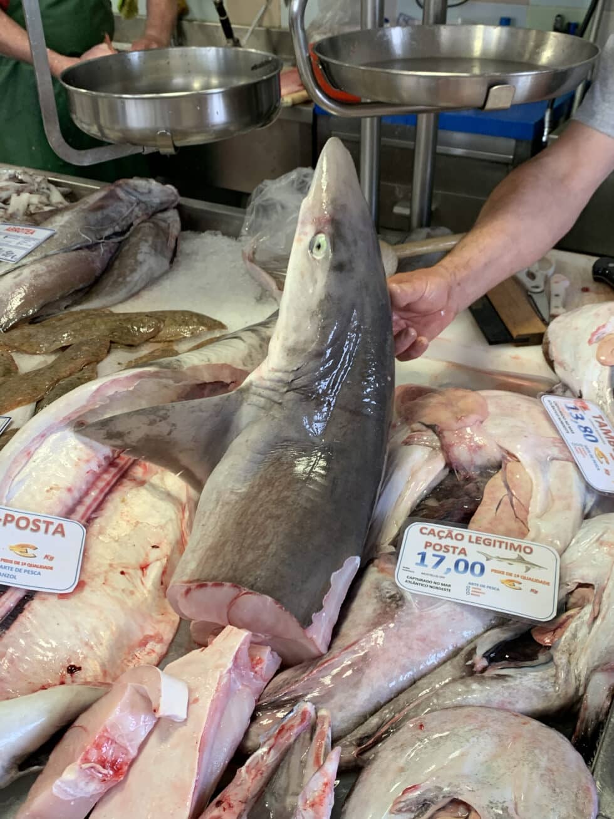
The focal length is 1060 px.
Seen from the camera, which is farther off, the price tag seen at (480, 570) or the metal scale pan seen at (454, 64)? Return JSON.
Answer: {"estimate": "metal scale pan"}
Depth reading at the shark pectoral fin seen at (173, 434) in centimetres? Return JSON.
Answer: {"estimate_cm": 97.5}
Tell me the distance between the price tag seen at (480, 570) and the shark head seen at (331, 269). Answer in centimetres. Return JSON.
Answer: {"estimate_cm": 31.4}
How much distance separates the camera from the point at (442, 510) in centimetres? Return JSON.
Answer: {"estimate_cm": 100.6}
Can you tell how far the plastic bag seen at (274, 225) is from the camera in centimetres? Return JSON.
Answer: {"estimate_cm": 152.2}
